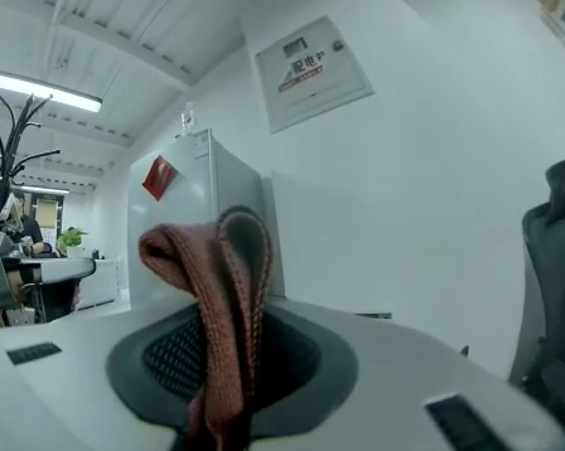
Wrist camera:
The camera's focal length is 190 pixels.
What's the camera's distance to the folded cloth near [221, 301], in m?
That's 0.083m.
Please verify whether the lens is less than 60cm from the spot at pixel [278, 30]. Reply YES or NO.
NO
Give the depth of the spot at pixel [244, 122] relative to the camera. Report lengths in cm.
I'd say 115.4cm.
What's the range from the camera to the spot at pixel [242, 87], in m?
That's 1.161m.
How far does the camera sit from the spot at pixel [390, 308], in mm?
The spot at pixel [390, 308] sits about 628mm away.
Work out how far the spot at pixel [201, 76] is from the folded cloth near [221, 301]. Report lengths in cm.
About 213.8cm, straight-line.
